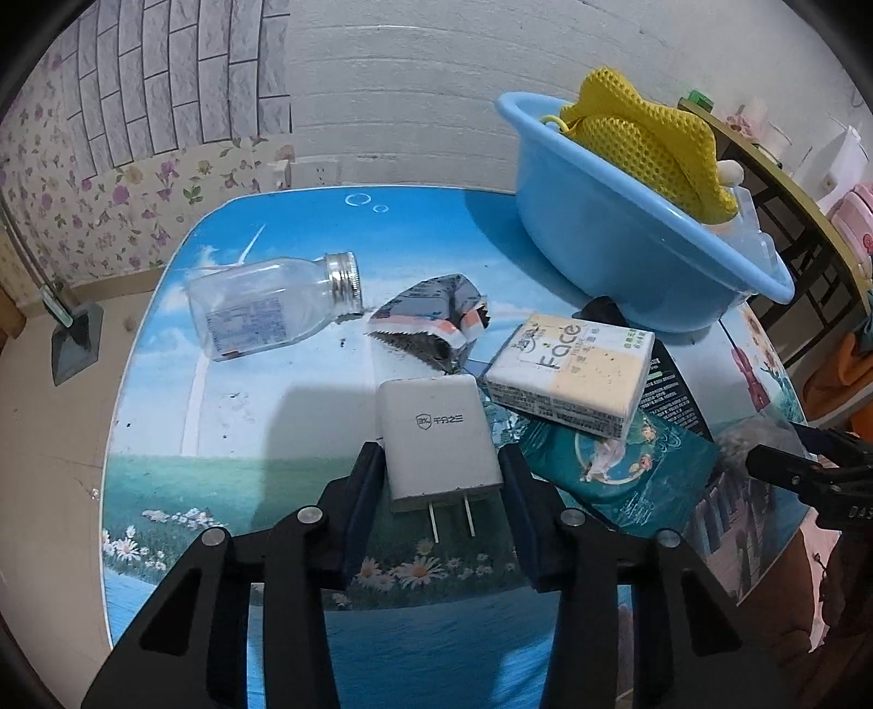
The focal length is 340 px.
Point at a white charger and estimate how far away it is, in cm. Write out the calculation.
Location: (441, 456)
Endpoints: (387, 465), (495, 450)
Span in the image = √((495 - 387)² + (465 - 450)²) = 109 px
Physical span ≈ 3.7 cm
Depth = focal length · physical span / span in the image = 340 · 3.7 / 109 = 11.5 cm
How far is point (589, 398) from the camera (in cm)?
11.1
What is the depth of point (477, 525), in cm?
12.0
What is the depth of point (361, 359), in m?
0.154
